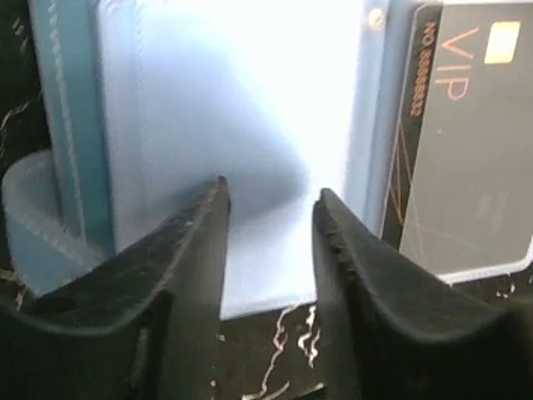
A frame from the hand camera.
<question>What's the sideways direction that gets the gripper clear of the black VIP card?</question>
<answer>left</answer>
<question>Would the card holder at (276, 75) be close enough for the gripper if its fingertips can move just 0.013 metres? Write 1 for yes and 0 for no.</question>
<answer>0</answer>
